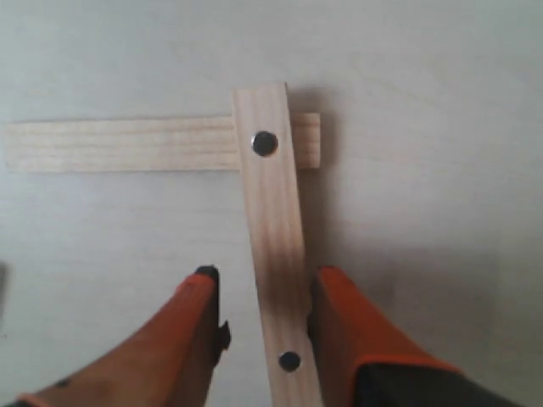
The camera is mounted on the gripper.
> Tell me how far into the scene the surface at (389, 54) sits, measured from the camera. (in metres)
0.132 m
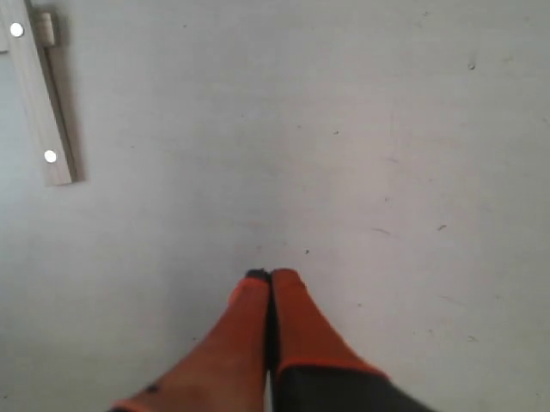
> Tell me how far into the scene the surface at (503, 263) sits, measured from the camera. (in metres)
0.238 m
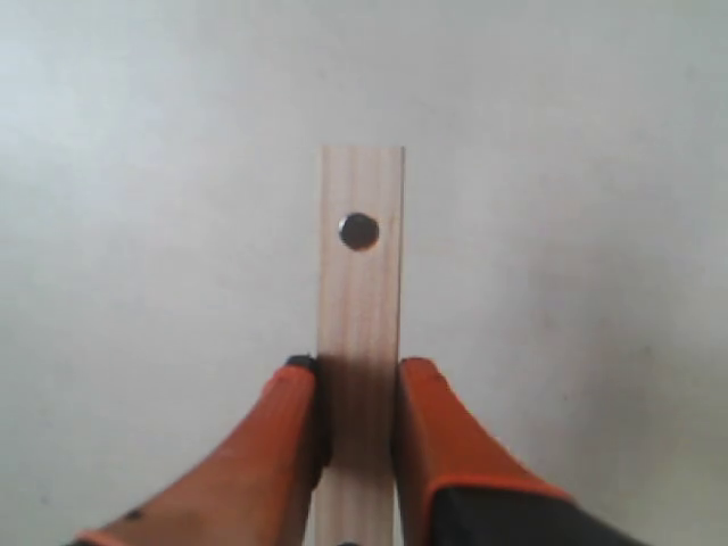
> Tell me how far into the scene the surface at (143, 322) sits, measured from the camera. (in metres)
0.198 m
